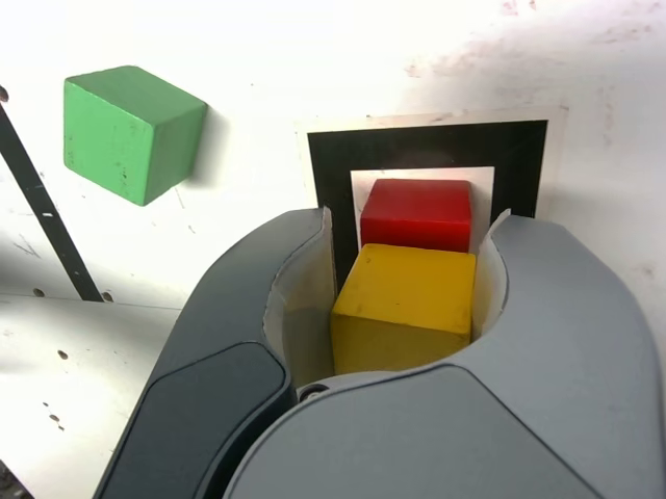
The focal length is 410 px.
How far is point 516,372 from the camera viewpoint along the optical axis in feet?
0.199

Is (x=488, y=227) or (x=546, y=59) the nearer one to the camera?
(x=546, y=59)

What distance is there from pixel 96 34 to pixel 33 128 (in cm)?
7.4

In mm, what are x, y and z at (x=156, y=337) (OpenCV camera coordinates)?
(-124, 62, 289)

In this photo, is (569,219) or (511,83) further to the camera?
(569,219)

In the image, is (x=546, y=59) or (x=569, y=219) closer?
(x=546, y=59)

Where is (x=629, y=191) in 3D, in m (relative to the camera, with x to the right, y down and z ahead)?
(0.119, -0.023, 0.160)

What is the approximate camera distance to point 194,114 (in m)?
0.180

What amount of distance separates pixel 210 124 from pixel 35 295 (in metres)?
0.219

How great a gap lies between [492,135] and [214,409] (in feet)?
0.482

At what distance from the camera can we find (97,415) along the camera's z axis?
37.5cm

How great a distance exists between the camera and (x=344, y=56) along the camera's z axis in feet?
0.529

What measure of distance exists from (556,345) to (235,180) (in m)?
0.171

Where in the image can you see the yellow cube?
(408, 304)

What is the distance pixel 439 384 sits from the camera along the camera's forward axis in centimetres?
6.0

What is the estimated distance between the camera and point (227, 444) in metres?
0.059

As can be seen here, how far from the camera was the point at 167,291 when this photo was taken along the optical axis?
0.855 ft

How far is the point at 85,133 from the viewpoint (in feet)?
0.538
